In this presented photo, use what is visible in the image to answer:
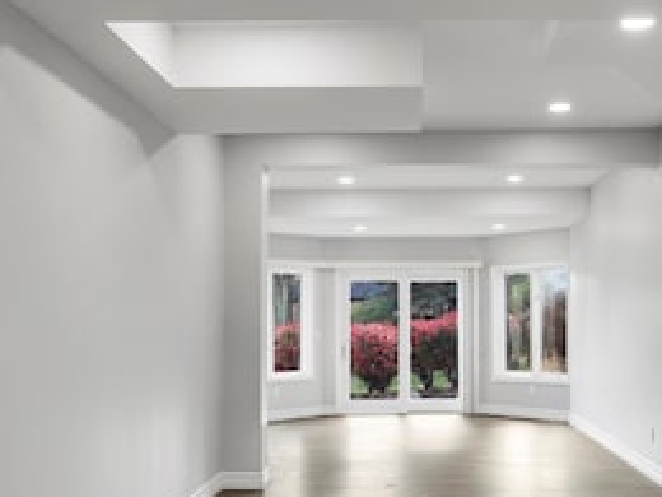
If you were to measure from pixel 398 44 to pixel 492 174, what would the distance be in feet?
11.6

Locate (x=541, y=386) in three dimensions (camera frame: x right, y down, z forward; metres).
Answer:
(2.74, 1.79, 11.25)

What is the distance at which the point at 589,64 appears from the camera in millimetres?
4878

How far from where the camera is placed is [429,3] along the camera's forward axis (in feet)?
10.6

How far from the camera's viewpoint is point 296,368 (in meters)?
12.1

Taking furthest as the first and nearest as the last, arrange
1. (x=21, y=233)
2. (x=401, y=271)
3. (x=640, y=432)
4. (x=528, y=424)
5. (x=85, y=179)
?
(x=401, y=271)
(x=528, y=424)
(x=640, y=432)
(x=85, y=179)
(x=21, y=233)

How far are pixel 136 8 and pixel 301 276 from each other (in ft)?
29.7

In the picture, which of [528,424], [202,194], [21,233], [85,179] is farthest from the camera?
[528,424]

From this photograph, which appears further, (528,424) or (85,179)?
(528,424)

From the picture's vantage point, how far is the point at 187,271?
560 cm

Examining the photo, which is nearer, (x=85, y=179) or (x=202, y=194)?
(x=85, y=179)

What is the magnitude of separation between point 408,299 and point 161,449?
25.6 ft

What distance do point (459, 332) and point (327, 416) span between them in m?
2.20

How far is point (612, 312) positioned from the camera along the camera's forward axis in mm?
8278

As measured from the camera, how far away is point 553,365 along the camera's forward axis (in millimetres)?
11229

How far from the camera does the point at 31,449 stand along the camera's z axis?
3.40 m

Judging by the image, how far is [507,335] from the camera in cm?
1202

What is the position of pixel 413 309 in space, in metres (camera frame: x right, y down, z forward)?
(1.20, 0.88, 12.56)

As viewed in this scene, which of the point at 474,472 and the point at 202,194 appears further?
the point at 474,472

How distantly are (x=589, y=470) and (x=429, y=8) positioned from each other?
16.4 feet

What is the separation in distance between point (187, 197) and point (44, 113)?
203 cm

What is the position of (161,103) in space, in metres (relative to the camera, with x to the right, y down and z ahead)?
(-0.85, -0.73, 4.77)

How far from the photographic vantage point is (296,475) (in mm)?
7119
